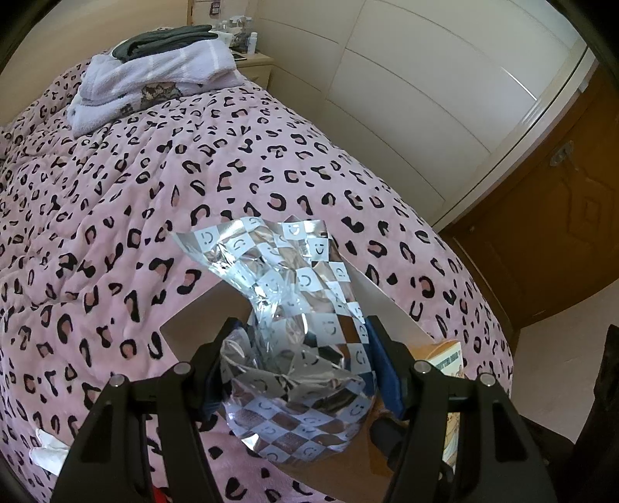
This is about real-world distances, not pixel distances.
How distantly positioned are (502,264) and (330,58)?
147.6 centimetres

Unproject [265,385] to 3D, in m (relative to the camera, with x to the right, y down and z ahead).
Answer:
(-0.012, 0.042, 0.070)

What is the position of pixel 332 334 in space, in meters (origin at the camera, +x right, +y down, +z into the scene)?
(0.011, 0.029, 0.087)

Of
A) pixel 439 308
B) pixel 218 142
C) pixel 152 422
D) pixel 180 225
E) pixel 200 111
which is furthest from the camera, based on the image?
pixel 200 111

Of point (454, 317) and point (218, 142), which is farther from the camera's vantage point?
point (218, 142)

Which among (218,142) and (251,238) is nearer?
(251,238)

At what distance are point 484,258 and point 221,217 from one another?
150.2 cm

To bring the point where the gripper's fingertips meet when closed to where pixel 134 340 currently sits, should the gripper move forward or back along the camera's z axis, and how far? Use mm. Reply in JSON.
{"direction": "forward", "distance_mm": 95}

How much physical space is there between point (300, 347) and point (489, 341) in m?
0.521

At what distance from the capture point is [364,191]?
1.409 ft

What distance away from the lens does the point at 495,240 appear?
1.052 m

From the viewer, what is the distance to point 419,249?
38.7 cm

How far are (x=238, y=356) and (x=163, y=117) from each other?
1.961ft

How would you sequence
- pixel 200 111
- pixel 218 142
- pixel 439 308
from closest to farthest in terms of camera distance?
1. pixel 439 308
2. pixel 218 142
3. pixel 200 111

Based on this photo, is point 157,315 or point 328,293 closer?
point 328,293

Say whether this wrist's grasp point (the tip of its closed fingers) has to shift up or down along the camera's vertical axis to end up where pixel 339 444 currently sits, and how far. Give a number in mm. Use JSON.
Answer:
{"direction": "down", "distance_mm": 58}

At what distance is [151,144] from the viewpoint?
37.0 cm

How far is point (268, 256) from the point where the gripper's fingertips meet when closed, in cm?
4.9

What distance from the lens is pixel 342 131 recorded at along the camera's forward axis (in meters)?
1.038

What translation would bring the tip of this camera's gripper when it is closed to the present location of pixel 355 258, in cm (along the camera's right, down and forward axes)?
(7.7, -3.5, 21.0)

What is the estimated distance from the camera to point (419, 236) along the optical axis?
0.407 meters

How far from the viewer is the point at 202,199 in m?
0.349

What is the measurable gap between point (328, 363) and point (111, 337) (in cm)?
28.9

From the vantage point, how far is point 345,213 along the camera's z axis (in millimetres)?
383

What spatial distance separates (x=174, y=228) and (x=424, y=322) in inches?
15.82

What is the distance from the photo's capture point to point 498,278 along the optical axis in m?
1.131

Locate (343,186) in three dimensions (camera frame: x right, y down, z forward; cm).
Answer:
(7.5, -13.3, 42.2)
